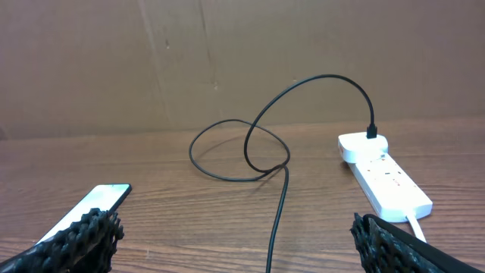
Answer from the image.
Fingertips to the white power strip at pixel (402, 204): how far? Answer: 296 mm.
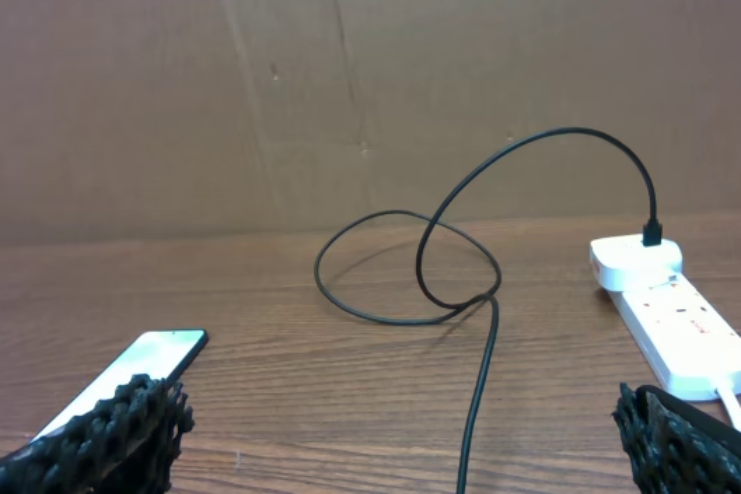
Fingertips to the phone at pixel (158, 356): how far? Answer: 406 mm.
